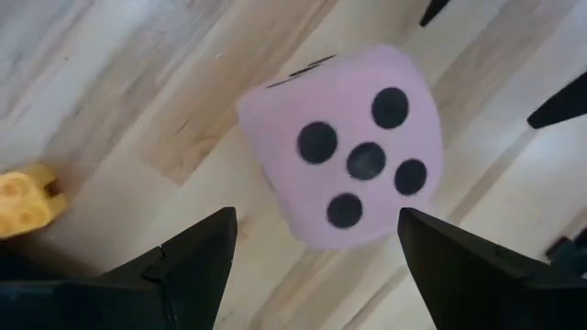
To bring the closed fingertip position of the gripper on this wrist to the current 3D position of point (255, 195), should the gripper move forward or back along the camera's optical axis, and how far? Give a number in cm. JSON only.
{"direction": "forward", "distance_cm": 8.9}

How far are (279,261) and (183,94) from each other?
0.13 m

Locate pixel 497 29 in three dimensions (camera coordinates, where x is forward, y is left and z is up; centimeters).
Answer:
(20.8, -14.3, 9.8)

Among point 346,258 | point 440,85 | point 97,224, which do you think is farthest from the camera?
point 346,258

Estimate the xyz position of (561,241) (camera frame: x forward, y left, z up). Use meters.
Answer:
(0.280, -0.254, -0.070)

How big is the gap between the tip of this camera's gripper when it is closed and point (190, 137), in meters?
0.11

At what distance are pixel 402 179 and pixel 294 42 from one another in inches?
4.13

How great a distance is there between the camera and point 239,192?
19.6 cm

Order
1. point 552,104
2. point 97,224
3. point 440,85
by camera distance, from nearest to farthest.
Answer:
1. point 552,104
2. point 97,224
3. point 440,85

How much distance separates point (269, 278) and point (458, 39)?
8.46 inches

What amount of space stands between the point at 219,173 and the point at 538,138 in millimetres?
257

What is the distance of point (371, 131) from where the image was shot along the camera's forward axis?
0.12 metres

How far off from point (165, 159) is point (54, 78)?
0.225 feet

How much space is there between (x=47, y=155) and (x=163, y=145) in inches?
2.41

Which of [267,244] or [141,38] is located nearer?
[141,38]

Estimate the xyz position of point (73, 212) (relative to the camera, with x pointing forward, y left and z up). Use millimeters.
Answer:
(174, 132, -26)

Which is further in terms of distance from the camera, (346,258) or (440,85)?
(346,258)

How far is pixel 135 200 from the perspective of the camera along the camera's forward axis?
0.18 metres

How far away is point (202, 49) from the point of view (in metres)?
0.17

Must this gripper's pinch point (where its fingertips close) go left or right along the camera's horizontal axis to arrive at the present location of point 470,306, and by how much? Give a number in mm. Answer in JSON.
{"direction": "right", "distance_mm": 32}

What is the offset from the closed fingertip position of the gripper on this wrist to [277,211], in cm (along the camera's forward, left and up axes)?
(9.6, 2.3, -1.1)

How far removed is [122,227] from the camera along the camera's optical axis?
0.18m

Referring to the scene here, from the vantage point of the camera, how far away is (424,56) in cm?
20.0

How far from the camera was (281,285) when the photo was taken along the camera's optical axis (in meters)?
0.22

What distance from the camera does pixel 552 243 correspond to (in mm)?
282

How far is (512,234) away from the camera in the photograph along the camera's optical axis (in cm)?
26.6

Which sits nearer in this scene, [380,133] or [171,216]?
[380,133]
